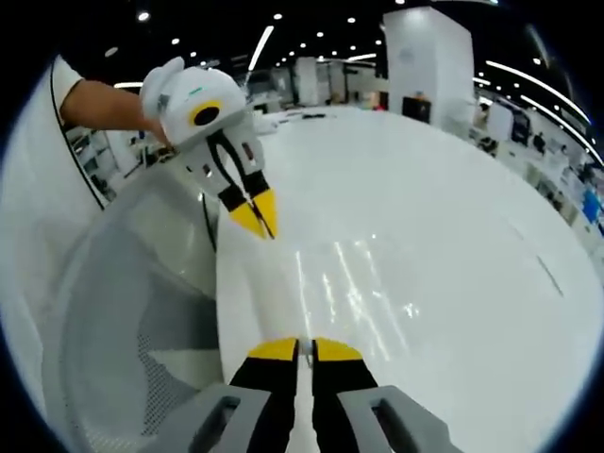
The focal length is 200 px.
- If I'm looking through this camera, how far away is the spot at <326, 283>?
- Roughly 23.2 cm
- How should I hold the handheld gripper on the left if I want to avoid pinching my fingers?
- Hold it by its white body and keep your fingers clear of the jaws.
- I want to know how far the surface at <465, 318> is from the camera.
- Roughly 16.6 cm
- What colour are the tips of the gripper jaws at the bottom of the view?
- The tips are yellow.
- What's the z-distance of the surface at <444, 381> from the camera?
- Roughly 12.3 cm
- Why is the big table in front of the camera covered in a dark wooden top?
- It isn't dark wood; the tabletop is a smooth, shiny white surface.
